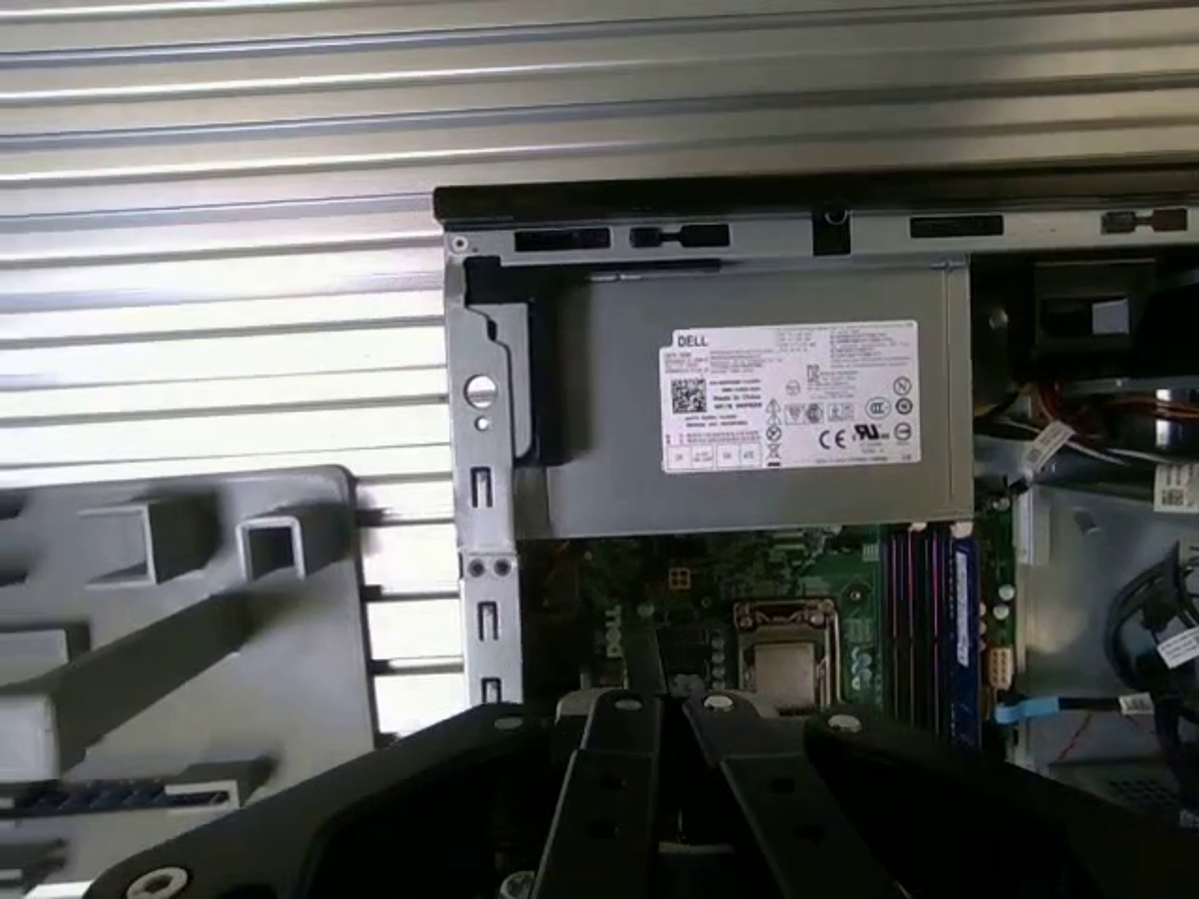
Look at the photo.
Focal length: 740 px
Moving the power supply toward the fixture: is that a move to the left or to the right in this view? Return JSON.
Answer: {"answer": "left"}
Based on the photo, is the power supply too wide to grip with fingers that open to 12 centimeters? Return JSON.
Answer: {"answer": false}
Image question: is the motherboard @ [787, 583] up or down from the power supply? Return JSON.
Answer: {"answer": "down"}
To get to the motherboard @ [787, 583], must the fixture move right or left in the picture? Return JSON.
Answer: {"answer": "right"}
